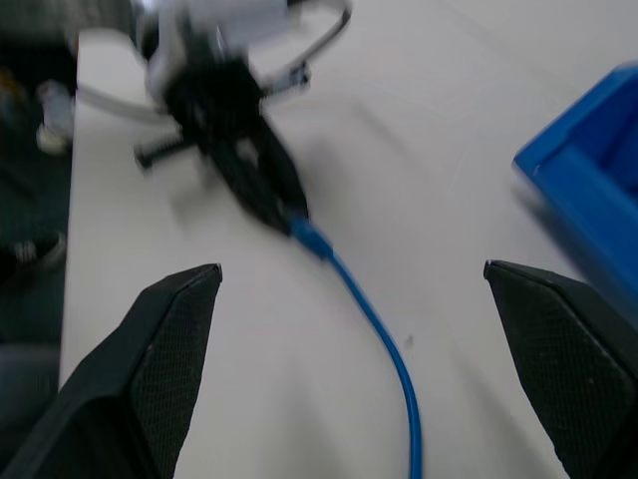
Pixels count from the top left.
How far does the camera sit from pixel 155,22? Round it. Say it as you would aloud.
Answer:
nineteen centimetres
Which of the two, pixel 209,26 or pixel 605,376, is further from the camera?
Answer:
pixel 209,26
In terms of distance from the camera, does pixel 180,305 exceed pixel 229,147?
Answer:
no
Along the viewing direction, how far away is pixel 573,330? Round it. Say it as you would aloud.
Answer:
seven centimetres
